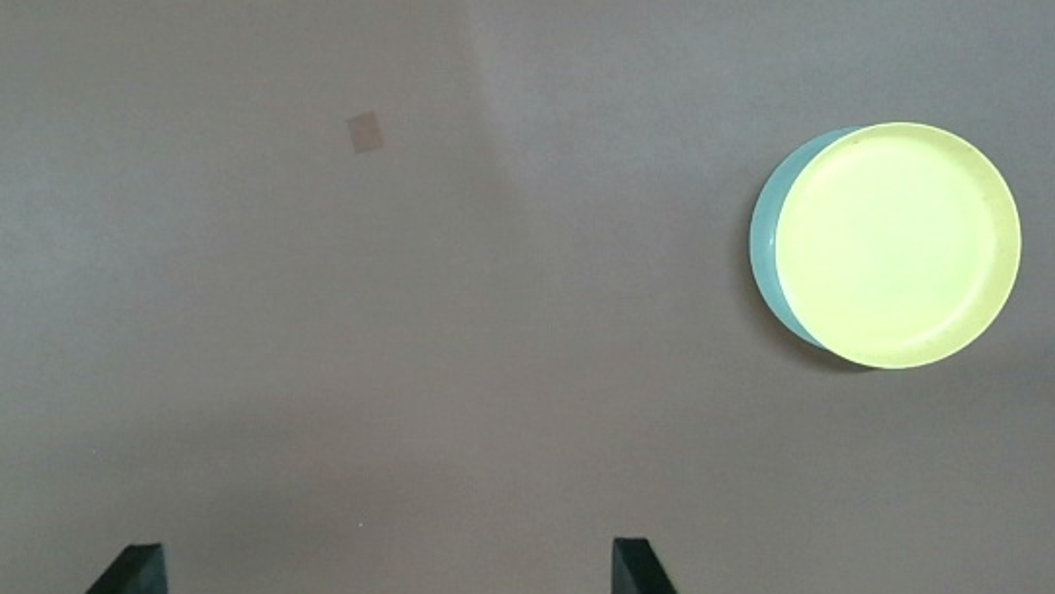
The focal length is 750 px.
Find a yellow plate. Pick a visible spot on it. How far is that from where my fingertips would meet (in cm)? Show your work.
Where the fingertips would meet: pixel (393, 554), depth ~ 16.4 cm
Yellow plate: pixel (896, 233), depth ~ 57.9 cm
Forward = object depth - fingertip depth = 57.9 - 16.4 = 41.5 cm
Right of the fingertips ~ 36.4 cm
Down from the fingertips ~ -9.1 cm
Total distance = sqrt(forward**2 + right**2 + down**2) = sqrt(41.5**2 + 36.4**2 + (-9.1)**2) = 55.9 cm
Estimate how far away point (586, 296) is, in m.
0.601
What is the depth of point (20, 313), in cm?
61.3
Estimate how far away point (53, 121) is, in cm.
60.6
